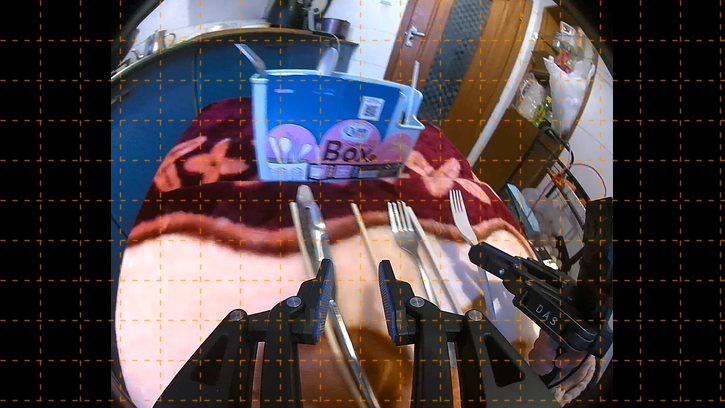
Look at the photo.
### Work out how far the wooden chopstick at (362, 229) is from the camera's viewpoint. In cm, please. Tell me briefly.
The wooden chopstick at (362, 229) sits 17.8 cm from the camera.

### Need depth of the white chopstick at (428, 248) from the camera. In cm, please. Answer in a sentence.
Looking through the camera, the white chopstick at (428, 248) is about 18.0 cm away.

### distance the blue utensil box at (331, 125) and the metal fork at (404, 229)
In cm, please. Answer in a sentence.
The real-world distance between the blue utensil box at (331, 125) and the metal fork at (404, 229) is approximately 12.3 cm.

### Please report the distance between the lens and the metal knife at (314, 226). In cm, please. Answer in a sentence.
Measured from the camera, the metal knife at (314, 226) is 16.6 cm away.

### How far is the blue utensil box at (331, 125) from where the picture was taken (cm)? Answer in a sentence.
Measured from the camera, the blue utensil box at (331, 125) is 16.3 cm away.

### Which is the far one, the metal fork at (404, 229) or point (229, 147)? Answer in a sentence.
Comparing point (229, 147) and the metal fork at (404, 229), the more distant object is point (229, 147).

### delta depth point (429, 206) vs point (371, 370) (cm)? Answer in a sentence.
The distance from the camera to point (429, 206) minus the distance to point (371, 370) comes out to 12.4 cm.

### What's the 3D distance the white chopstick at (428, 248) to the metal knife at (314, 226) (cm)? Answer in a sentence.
The 3D distance between the white chopstick at (428, 248) and the metal knife at (314, 226) comes to 11.1 cm.

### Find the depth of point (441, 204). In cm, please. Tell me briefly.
The scene depth at point (441, 204) is 23.6 cm.

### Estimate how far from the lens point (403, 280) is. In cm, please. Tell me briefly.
From the lens, point (403, 280) is about 15.7 cm away.

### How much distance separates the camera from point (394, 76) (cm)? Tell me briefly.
Point (394, 76) lies at roughly 113.1 cm from the camera.

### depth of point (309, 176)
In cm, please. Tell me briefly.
The scene depth at point (309, 176) is 20.6 cm.

